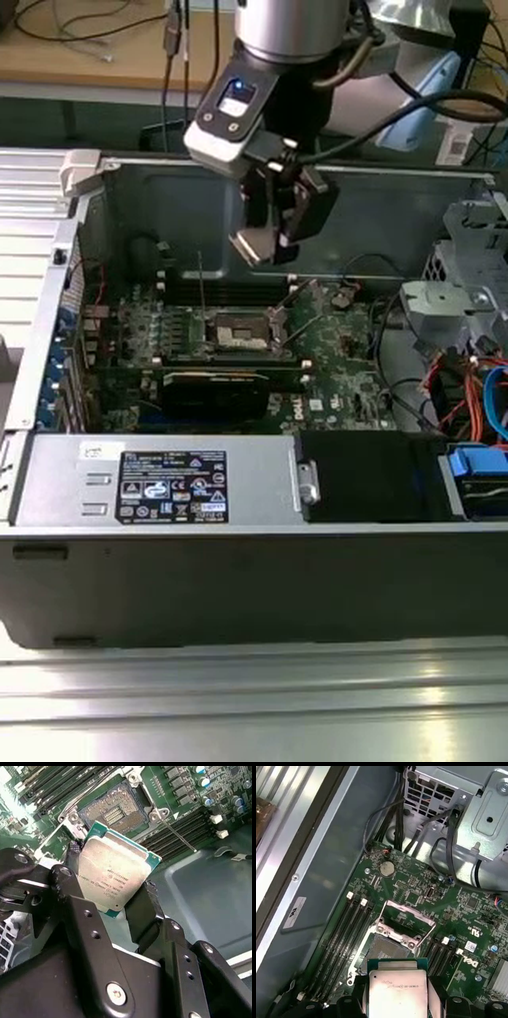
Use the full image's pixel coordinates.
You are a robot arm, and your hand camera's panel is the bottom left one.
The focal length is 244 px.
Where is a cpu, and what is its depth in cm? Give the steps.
Location: (112, 874)
Opposite edges: (79, 854), (139, 888)
Span in the image = sqrt((139 - 79)^2 + (888 - 854)^2) = 69 px
Real span: about 4.2 cm
Depth = focal length * real span / span in the image = 244 * 4.2 / 69 = 14.9 cm
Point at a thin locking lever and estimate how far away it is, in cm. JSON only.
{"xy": [177, 835], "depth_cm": 27.0}
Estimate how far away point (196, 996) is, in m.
0.077
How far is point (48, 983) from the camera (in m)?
0.064
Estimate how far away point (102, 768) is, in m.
0.229
